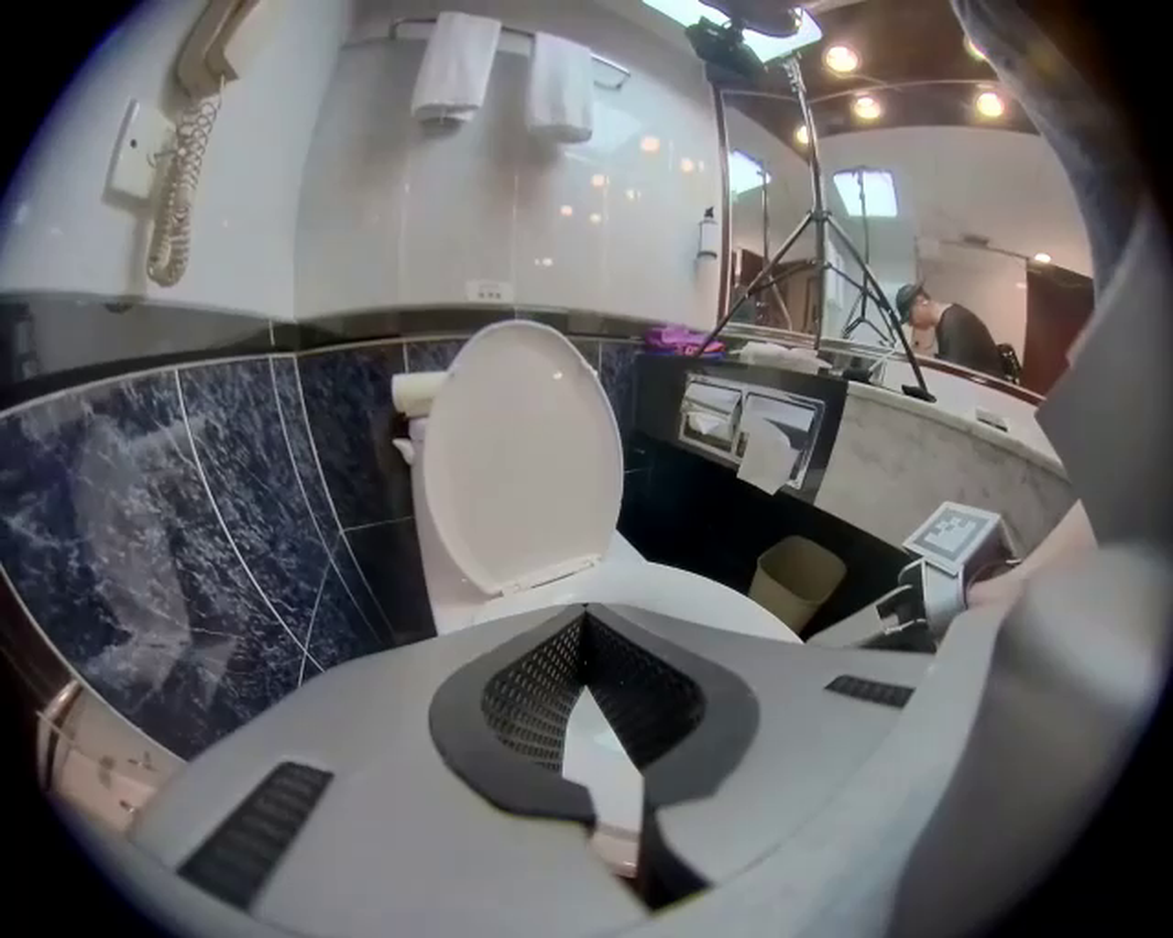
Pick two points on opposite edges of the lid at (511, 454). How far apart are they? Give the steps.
Actual size ≈ 34.4 cm
Edge pixels: (423, 483), (615, 422)
Size in the image = sqrt((615 - 423)^2 + (483 - 422)^2) = 201 px
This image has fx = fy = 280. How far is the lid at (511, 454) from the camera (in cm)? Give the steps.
Depth = focal length * actual size / size in the image = 280 * 34.4 / 201 = 47.9 cm
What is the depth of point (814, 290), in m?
0.691
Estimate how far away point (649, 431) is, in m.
0.777
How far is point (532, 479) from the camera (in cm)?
46.9
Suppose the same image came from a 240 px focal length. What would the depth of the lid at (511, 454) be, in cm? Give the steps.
Depth = focal length * actual size / size in the image = 240 * 34.4 / 201 = 41.1 cm
